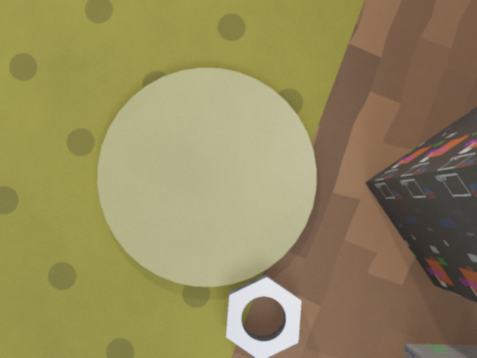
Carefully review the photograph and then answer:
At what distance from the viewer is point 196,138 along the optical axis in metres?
0.40

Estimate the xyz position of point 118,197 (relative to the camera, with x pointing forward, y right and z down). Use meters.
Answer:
(0.396, -0.056, 0.008)

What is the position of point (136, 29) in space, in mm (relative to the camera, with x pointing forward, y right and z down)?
(403, -48, -70)

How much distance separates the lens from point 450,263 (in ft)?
1.09

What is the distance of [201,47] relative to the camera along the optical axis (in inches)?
15.88

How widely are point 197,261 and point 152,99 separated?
0.08 meters

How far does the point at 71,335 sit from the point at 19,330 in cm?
2.4

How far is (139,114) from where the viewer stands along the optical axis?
39.8 cm

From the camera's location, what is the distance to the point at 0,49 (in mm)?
403

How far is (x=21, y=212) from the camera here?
40.0 centimetres

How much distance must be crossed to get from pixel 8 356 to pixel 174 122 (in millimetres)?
133

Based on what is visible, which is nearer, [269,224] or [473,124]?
[473,124]

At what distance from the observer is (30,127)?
40.2 cm

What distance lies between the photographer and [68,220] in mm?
401

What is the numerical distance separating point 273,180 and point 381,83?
0.226 ft

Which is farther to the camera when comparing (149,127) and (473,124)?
(149,127)

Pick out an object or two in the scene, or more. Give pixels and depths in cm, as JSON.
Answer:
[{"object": "coaster", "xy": [206, 177], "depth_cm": 39.7}]
